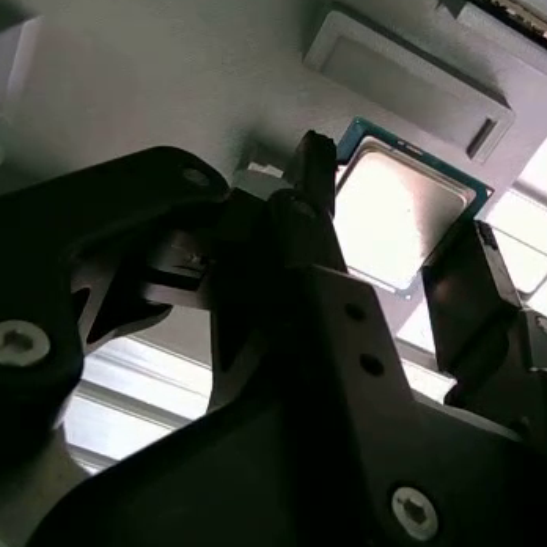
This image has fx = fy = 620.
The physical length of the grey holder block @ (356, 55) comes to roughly 6 cm.
